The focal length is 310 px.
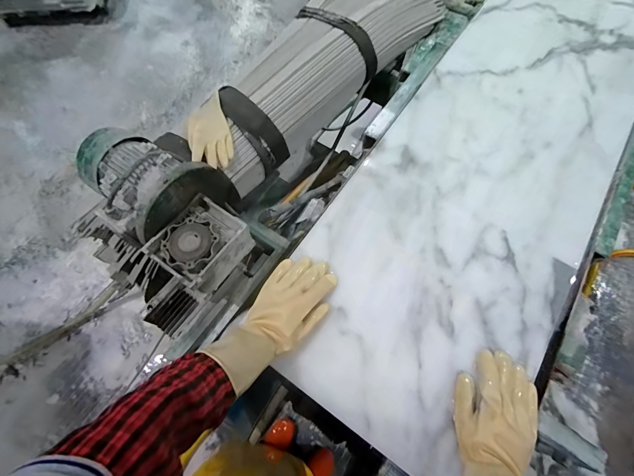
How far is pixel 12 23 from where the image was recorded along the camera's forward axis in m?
1.837

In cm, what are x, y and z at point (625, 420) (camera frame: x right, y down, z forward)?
(112.5, 66.3, 111.7)

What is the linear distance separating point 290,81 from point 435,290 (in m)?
0.651

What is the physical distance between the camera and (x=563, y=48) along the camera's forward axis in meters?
0.797

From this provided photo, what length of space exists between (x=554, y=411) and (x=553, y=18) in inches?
51.98

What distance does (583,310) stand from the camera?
942 millimetres

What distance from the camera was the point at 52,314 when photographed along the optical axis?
124.4 cm

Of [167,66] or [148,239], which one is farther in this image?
[167,66]

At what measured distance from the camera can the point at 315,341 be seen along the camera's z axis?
0.525m

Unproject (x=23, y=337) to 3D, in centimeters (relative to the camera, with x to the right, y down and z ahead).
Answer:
(-115.3, 39.0, 120.7)

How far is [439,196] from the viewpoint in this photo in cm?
63.4

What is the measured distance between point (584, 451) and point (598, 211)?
43.3 centimetres

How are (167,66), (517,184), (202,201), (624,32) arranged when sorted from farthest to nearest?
(167,66), (624,32), (517,184), (202,201)

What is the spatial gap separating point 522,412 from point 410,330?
0.194 metres

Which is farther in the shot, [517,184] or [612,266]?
[612,266]

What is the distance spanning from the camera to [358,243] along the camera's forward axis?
23.45 inches

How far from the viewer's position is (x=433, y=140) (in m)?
0.685

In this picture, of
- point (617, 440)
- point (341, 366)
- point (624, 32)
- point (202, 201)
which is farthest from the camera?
point (617, 440)

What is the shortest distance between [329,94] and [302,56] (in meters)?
0.122

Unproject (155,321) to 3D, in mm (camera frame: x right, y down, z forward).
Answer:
(-322, 166, 612)

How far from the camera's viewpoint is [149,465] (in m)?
0.248

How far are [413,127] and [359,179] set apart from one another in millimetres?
190

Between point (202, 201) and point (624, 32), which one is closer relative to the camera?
point (202, 201)
